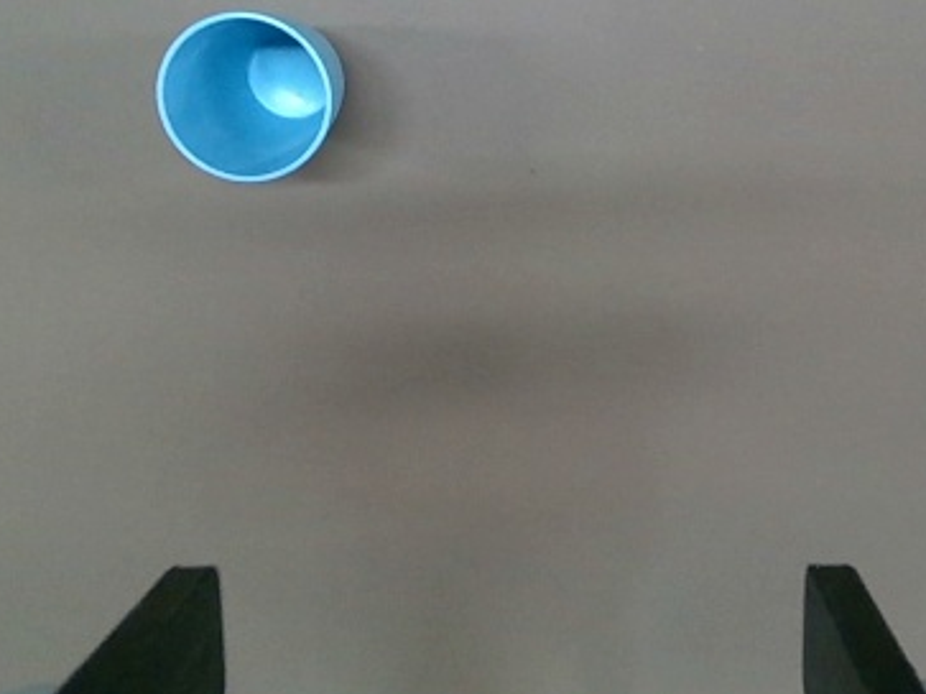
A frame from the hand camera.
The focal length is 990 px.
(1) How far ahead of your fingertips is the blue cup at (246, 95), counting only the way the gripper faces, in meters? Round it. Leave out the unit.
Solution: 0.38
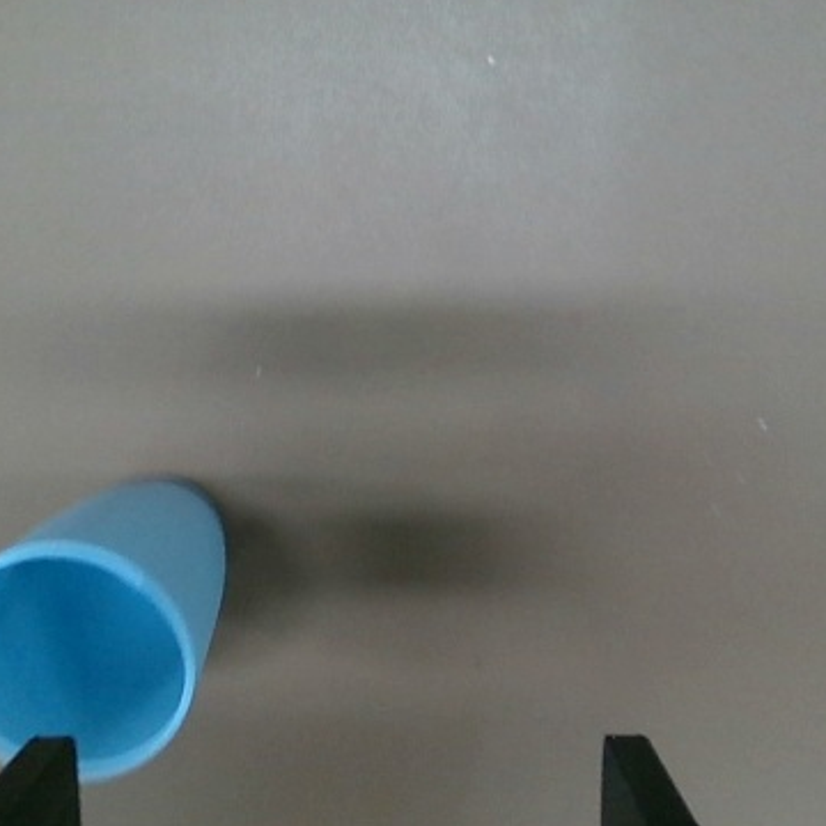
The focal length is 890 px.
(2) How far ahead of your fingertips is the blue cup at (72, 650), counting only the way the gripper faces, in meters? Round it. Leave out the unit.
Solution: 0.17
